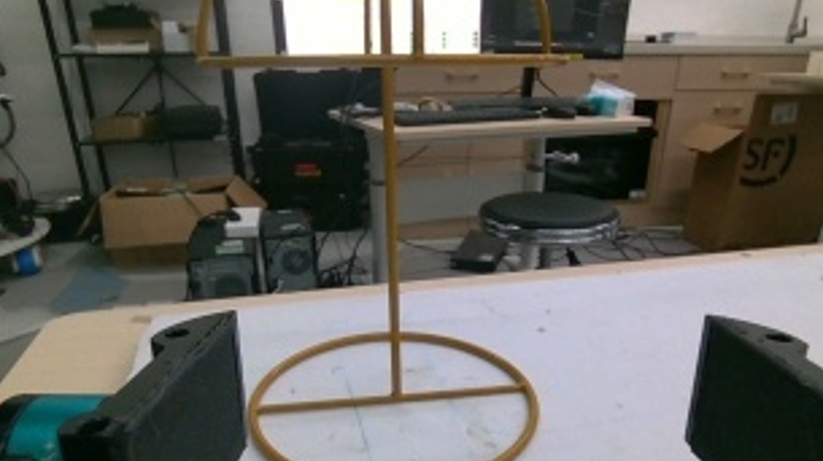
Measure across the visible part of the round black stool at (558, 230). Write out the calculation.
True span: about 28.8 cm
Edges: (484, 230), (616, 230)
Apparent span = 616 - 484 = 132 px
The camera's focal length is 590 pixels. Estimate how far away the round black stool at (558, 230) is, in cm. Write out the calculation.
Distance from the camera = focal length * true span / apparent span = 590 * 28.8 / 132 = 128.7 cm
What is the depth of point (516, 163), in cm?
265.1
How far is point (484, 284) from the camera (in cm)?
50.3
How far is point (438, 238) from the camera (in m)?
2.779
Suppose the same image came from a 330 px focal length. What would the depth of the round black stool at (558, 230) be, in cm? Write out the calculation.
Distance from the camera = focal length * true span / apparent span = 330 * 28.8 / 132 = 72.0 cm
